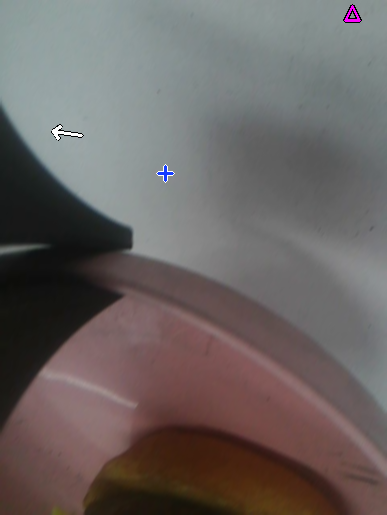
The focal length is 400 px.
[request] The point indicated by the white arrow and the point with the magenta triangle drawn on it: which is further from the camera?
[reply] The point indicated by the white arrow
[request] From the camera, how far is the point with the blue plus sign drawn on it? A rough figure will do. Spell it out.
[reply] Nineteen centimetres
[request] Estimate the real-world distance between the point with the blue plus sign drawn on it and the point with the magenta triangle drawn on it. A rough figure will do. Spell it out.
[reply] Nine centimetres
